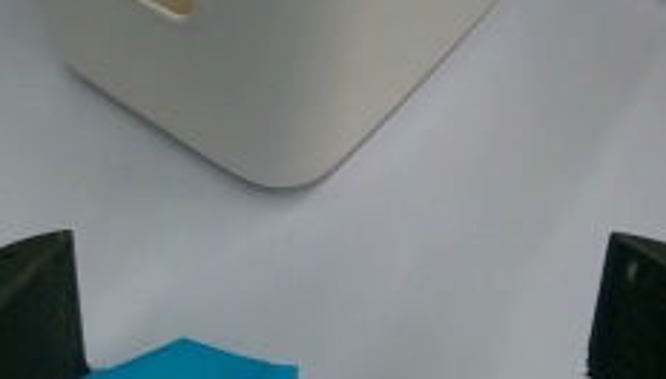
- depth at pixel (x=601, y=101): 337 mm.
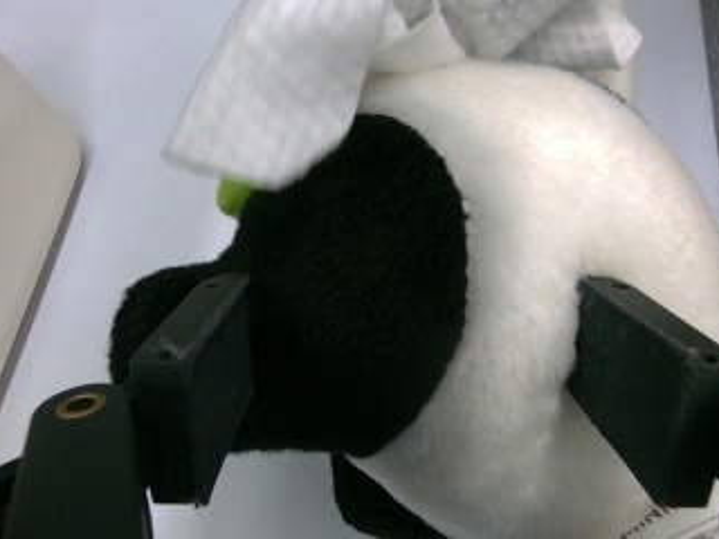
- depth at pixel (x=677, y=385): 63 mm.
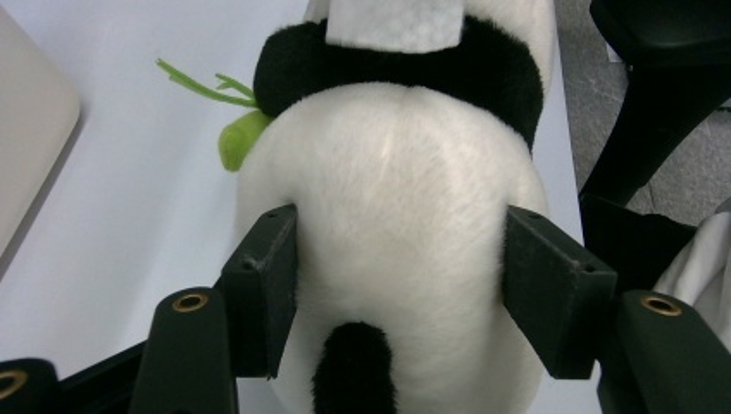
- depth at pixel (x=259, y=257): 67 mm.
